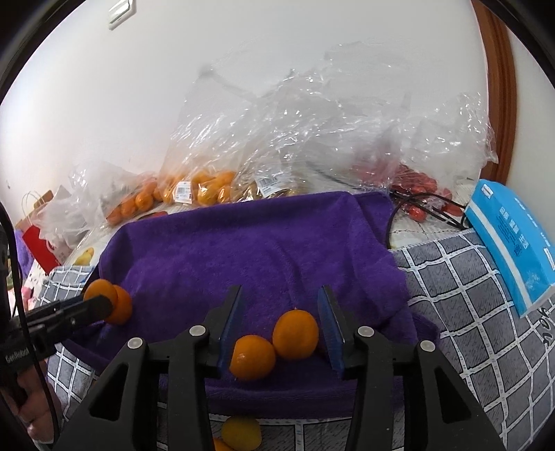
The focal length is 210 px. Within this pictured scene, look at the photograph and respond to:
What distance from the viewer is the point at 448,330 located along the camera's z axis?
123 mm

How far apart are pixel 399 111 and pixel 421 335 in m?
0.207

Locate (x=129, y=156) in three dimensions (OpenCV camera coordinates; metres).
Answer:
(-0.368, -0.195, 0.397)

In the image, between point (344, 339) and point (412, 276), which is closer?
point (344, 339)

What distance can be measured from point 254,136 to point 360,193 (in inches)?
6.99

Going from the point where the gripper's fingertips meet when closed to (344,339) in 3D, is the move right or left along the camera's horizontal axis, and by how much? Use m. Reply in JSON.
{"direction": "right", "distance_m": 0.023}

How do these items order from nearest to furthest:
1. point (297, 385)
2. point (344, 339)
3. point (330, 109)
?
point (344, 339), point (297, 385), point (330, 109)

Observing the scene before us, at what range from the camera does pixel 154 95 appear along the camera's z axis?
30.7 centimetres

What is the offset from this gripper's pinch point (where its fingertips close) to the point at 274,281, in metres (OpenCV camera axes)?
(-0.007, 0.004, 0.066)

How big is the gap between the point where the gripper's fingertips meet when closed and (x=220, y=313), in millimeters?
48

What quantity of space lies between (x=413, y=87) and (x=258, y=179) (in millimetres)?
334

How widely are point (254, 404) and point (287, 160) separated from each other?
0.255m

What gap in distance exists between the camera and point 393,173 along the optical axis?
0.240m

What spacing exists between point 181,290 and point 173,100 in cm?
36.1

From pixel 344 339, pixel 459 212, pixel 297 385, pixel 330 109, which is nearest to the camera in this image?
pixel 344 339

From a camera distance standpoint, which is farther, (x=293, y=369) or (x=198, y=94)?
(x=198, y=94)

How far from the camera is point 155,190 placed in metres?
0.385

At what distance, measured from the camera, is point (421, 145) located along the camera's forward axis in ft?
0.870

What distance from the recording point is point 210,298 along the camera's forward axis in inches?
7.44

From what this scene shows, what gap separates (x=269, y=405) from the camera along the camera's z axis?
92 millimetres

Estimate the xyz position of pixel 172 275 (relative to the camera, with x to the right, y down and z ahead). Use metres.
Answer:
(-0.123, 0.044, 0.217)

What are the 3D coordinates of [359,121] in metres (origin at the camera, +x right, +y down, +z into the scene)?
(0.083, -0.123, 0.193)

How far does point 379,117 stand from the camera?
17.7 cm

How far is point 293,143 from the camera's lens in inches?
9.76

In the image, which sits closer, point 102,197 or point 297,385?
point 297,385

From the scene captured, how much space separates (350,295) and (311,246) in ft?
0.235

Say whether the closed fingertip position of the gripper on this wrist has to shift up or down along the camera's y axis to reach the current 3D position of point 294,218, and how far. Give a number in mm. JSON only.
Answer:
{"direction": "up", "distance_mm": 58}
